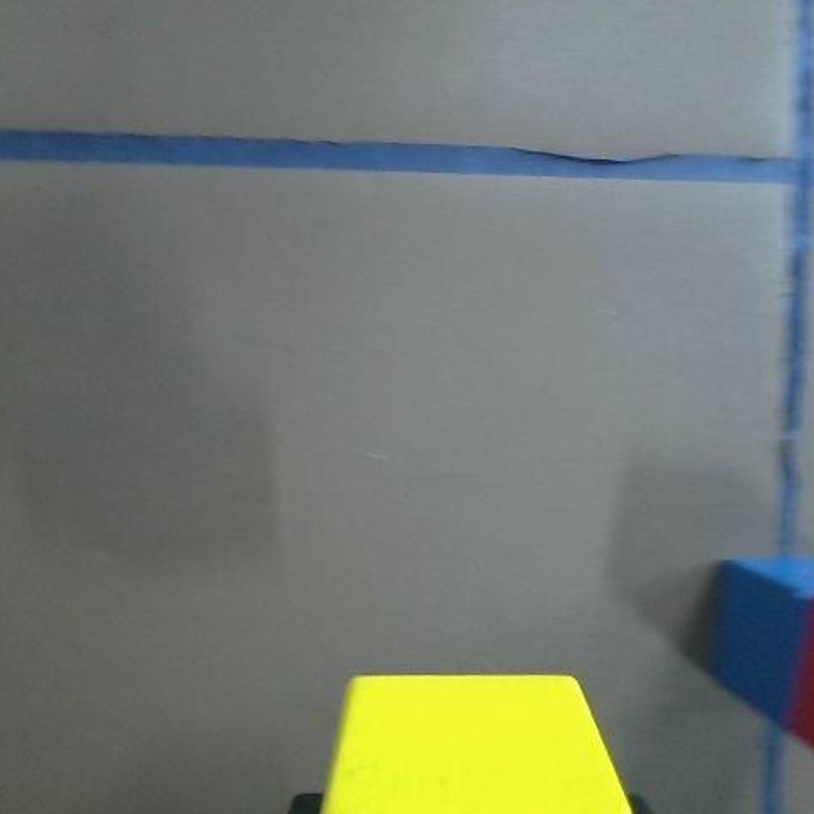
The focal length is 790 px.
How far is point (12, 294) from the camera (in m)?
0.253
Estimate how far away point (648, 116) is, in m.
0.294
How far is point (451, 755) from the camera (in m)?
0.140
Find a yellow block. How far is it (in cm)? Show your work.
Pixel: (429, 745)
Opposite edges: (336, 744), (602, 744)
Span in pixels = 602 - 336 = 266 px
True span ~ 4.8 cm
Distance from the camera = focal length * true span / span in pixels = 790 * 4.8 / 266 = 14.3 cm
